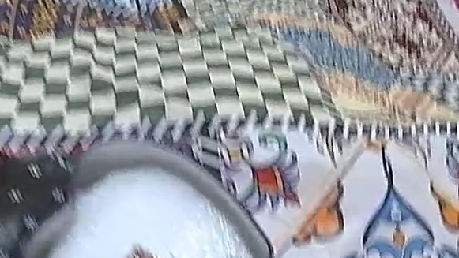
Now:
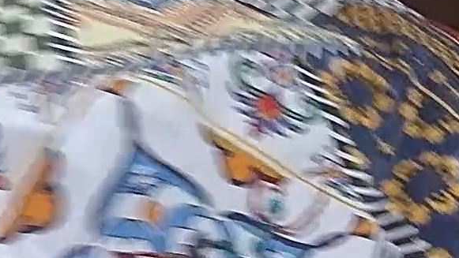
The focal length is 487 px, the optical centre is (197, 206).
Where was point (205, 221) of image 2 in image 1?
[429, 250]
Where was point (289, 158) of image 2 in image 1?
out of view
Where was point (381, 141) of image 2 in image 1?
out of view
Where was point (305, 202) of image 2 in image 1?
out of view
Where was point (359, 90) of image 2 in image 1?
out of view
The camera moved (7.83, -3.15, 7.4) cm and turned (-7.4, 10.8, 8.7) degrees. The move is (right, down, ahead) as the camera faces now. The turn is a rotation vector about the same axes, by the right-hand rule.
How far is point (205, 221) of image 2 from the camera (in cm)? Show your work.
Match in image 1: (429, 250)
Lens distortion: too large to triangulate
Depth ≈ 19.6 cm
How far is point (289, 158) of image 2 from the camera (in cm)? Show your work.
Match in image 1: out of view, so can't triangulate
Depth ≈ 21.8 cm
